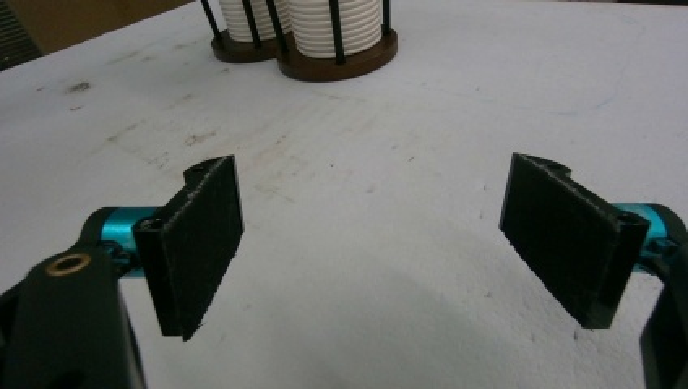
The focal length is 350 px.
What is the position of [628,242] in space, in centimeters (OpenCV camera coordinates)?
(5.4, 0.9, 6.6)

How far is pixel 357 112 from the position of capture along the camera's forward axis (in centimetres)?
23.9

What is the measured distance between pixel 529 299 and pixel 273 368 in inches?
3.76

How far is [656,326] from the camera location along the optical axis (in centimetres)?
6.0

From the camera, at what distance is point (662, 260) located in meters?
0.07

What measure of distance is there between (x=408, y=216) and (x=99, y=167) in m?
0.21

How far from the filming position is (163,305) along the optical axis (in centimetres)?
7.3

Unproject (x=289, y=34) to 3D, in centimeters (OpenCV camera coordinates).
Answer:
(-5.0, -14.8, 32.7)

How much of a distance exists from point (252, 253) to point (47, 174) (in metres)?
0.18

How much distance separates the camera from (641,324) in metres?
0.12

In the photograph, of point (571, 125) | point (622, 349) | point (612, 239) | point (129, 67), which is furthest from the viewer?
point (129, 67)

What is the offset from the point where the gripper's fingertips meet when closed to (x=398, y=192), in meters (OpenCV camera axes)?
(0.019, -0.007, 0.066)

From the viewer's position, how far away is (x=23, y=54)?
1387mm

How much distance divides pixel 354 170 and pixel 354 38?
5.41 inches

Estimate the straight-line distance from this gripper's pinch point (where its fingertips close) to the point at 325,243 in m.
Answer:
0.05

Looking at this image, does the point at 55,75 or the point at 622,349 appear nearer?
the point at 622,349

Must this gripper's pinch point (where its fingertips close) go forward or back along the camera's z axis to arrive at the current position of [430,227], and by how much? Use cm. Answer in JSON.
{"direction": "forward", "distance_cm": 4.6}

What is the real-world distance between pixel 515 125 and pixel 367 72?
0.411 ft

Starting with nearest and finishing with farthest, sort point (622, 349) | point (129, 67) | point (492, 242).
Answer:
1. point (622, 349)
2. point (492, 242)
3. point (129, 67)

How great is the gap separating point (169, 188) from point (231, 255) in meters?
0.13

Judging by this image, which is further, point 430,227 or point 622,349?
point 430,227

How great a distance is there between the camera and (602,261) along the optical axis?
70 millimetres

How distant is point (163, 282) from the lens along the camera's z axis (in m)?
0.07

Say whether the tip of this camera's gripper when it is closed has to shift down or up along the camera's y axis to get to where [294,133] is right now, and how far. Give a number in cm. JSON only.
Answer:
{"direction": "up", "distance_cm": 4.6}

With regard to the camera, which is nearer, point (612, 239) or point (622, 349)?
point (612, 239)

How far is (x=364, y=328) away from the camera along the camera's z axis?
12.9 cm

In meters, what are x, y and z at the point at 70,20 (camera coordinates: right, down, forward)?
(-1.146, -0.730, 1.470)
